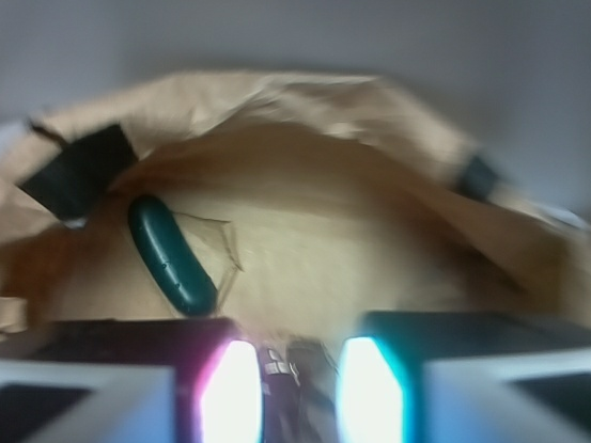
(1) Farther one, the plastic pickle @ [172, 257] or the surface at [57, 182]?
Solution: the plastic pickle @ [172, 257]
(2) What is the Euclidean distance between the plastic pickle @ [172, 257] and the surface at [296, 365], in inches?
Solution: 3.5 in
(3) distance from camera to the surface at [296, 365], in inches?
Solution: 7.6 in
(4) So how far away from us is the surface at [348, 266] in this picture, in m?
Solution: 0.210 m
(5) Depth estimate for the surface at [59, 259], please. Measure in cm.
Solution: 18.3 cm
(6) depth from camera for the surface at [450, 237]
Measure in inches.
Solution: 8.6 in
